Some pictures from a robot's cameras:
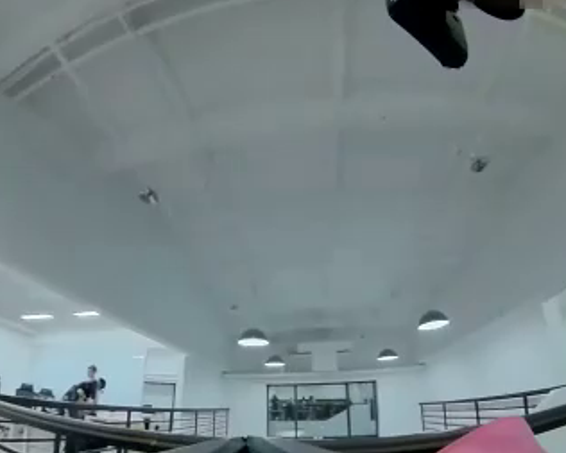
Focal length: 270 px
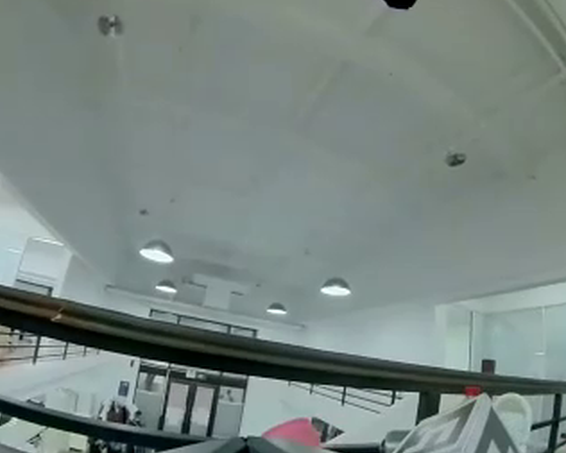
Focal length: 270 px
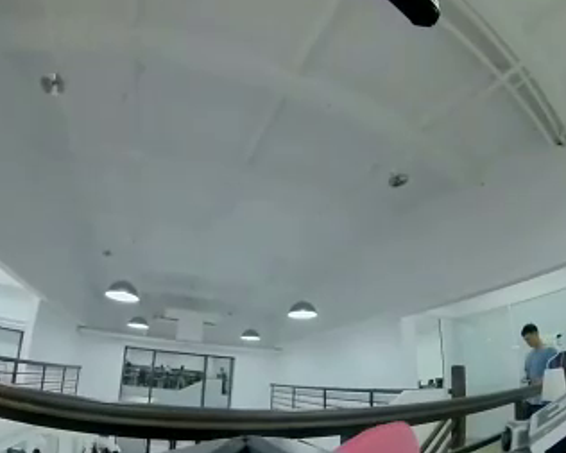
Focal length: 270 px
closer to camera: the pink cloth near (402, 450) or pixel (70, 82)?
the pink cloth near (402, 450)

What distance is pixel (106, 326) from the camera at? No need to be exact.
5.1 m

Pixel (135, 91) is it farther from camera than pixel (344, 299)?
no

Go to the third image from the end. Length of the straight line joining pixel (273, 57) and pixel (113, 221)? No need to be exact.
2.5 m

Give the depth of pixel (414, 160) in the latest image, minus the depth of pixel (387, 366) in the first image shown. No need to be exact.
-2.8 m

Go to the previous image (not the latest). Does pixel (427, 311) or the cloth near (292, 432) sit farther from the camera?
pixel (427, 311)

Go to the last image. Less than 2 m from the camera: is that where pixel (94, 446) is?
no

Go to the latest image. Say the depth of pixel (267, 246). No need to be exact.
4.9 m

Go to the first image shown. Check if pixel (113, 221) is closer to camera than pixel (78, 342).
yes

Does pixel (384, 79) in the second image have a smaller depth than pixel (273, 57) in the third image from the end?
no

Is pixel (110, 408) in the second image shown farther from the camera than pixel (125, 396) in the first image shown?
yes

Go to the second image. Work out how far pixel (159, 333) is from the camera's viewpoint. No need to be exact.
0.4 m

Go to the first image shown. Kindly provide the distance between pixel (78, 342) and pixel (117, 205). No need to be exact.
4.2 m

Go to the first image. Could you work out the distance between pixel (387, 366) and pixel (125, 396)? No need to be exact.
6.2 m

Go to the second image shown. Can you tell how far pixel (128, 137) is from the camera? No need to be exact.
3.5 m

